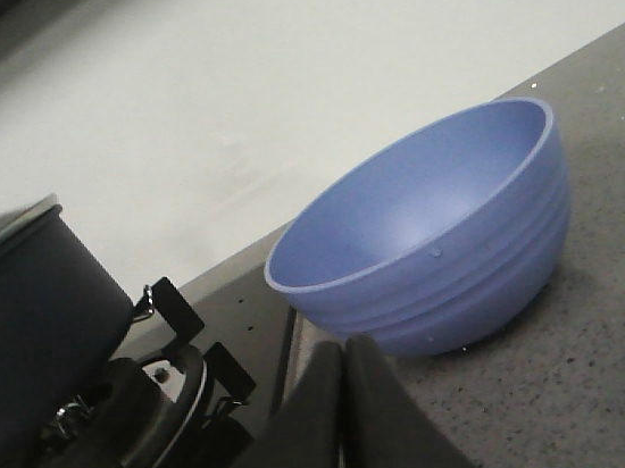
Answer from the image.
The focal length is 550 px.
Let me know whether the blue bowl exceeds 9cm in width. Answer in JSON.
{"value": true}
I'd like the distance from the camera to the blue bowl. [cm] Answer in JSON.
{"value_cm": 19.1}
